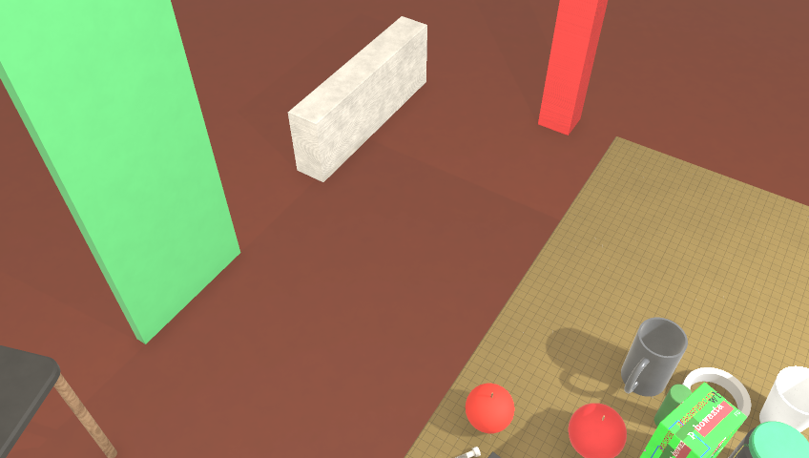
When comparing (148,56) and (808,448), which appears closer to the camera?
(808,448)

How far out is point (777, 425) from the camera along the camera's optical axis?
0.908 m

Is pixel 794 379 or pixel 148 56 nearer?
pixel 794 379

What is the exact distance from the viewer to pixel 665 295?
1.184m

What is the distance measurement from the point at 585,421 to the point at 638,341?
142 millimetres

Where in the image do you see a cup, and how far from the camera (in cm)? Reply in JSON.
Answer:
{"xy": [794, 394], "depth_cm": 101.3}

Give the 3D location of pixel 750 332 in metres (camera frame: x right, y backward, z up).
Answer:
(0.564, -1.133, -0.169)

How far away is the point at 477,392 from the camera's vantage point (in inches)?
39.19

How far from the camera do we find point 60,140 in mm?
1606

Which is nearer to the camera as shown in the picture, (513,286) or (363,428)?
(363,428)

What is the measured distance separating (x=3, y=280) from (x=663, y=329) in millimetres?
2197

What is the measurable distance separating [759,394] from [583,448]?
317mm

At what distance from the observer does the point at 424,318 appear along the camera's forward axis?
7.382 ft

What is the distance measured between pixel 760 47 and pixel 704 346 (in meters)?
2.682

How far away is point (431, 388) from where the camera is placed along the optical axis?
2.079 metres

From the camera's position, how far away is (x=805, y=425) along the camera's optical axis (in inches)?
37.78

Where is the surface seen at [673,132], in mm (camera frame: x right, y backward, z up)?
(1107, -2865, 399)

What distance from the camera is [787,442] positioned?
0.892 m
